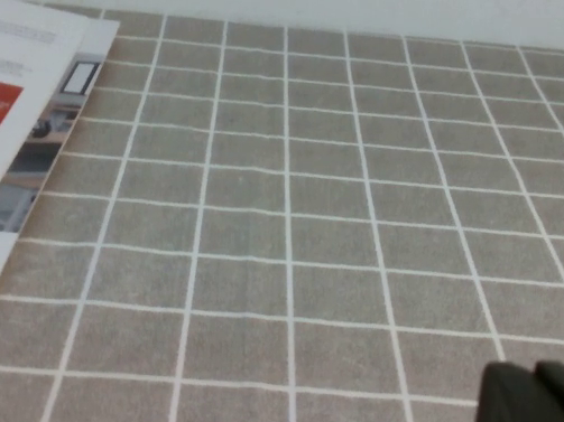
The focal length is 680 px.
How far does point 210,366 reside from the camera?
300 millimetres

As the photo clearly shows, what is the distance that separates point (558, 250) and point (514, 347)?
0.091 meters

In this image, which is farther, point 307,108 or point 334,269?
point 307,108

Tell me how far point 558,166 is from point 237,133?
8.57 inches

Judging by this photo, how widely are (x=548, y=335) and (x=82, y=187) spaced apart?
0.853 ft

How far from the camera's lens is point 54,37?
1.583 ft

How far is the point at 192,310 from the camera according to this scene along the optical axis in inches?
12.76

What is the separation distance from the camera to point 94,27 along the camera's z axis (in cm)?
51.5

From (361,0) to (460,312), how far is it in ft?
1.033

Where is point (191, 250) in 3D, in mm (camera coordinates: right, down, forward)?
(-48, 21, 357)

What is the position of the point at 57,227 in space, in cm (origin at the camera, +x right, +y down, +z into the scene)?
(-11.8, 0.9, 35.5)

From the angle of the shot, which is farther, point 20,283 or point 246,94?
point 246,94

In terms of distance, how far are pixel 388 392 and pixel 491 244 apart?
0.132 meters

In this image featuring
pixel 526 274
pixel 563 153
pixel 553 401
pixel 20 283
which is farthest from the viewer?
pixel 563 153

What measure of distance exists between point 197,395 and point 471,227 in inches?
7.88

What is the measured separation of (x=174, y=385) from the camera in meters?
0.290

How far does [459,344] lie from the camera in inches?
13.07

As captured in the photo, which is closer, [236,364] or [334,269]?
[236,364]

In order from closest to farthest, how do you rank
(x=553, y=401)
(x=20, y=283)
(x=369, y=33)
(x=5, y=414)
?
(x=553, y=401), (x=5, y=414), (x=20, y=283), (x=369, y=33)

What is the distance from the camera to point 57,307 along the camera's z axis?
314 mm

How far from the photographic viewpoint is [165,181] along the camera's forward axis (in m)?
0.397

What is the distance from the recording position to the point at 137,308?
0.321m

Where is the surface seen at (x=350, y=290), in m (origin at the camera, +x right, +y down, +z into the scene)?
(0.035, 0.041, 0.350)
